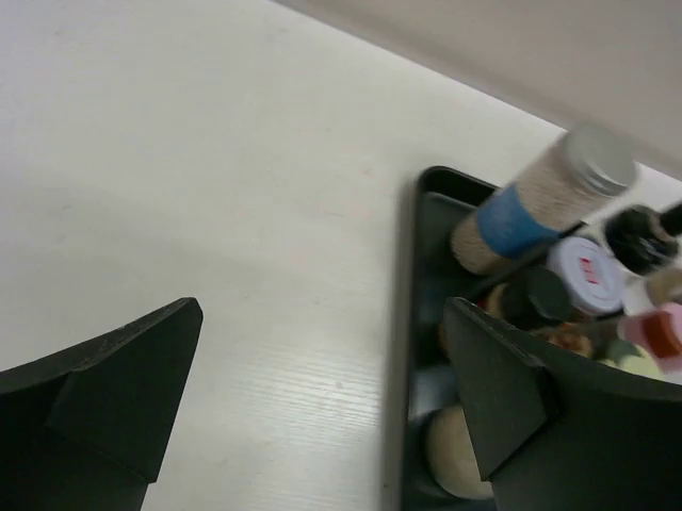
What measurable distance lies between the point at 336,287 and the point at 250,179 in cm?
11.9

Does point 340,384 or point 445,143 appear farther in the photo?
point 445,143

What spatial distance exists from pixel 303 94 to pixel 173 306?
1.145ft

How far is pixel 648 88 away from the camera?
543 millimetres

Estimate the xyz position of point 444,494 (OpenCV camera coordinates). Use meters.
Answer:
(0.079, 0.164, 0.290)

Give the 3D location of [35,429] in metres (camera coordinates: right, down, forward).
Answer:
(-0.051, 0.029, 0.070)

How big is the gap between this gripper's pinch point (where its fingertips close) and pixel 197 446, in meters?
0.16

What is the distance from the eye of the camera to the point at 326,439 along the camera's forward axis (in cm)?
28.1

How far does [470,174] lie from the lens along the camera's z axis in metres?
0.46

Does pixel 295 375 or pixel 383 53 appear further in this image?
pixel 383 53

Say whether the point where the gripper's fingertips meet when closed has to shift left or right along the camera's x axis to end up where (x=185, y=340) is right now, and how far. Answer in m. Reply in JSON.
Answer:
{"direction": "left", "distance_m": 0.044}

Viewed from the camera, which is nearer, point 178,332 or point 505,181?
point 178,332

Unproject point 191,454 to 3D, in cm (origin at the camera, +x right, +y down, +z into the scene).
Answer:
(-8.6, 11.7, 24.9)

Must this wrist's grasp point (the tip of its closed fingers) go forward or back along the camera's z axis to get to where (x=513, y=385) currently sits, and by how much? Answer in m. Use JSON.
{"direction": "back", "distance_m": 0.058}

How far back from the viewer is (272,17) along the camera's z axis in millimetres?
468

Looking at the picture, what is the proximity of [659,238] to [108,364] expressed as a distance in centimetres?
38.7

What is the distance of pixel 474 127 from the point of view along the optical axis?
50.9cm

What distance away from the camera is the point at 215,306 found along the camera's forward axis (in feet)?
0.97

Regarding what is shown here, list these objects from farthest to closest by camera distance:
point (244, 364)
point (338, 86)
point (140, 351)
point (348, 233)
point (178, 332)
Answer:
point (338, 86), point (348, 233), point (244, 364), point (178, 332), point (140, 351)

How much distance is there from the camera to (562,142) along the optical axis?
291 millimetres

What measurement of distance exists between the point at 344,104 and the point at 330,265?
0.20m

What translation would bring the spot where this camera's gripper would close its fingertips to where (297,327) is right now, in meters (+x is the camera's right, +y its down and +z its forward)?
(-0.022, 0.032, 0.160)

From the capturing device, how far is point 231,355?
0.28 meters

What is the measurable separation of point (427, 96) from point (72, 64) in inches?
14.61

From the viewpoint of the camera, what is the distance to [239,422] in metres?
0.27

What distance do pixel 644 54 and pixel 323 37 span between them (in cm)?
39.3

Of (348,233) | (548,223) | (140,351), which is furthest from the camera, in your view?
(348,233)
